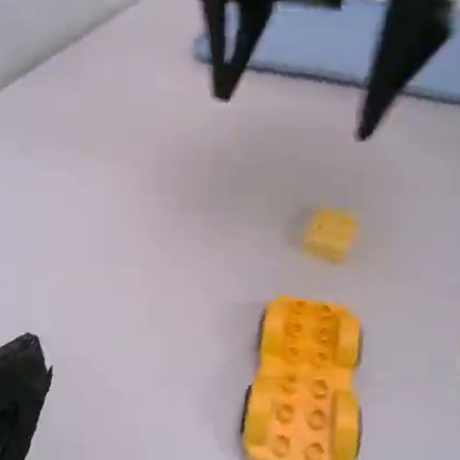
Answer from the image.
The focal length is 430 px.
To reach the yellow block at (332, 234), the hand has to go right.
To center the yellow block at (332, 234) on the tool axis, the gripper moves 57 mm to the right and 90 mm down.
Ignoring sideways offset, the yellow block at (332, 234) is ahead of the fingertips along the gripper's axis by 203 mm.
